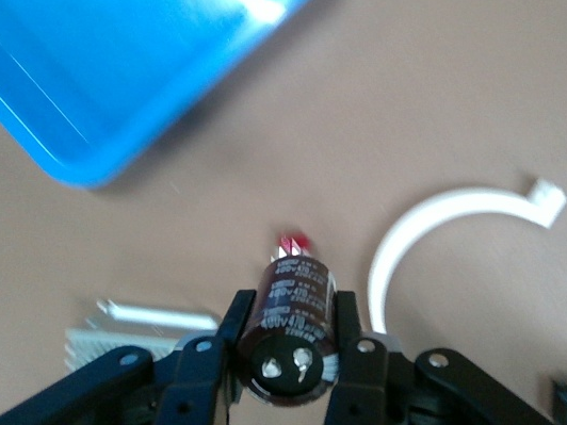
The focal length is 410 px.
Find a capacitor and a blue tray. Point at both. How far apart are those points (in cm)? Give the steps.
Capacitor: at (288, 353), depth ≈ 11.2 cm
Blue tray: at (112, 17), depth ≈ 30.2 cm
Offset across the image ≈ 21.9 cm
Depth offset = 30.2 - 11.2 = 19.0 cm
Total distance = √(offset across the image² + depth offset²) = √(21.9² + 19.0²) = 29.0 cm
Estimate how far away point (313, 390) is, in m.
0.115
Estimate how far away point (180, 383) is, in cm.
9.4
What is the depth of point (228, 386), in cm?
11.8
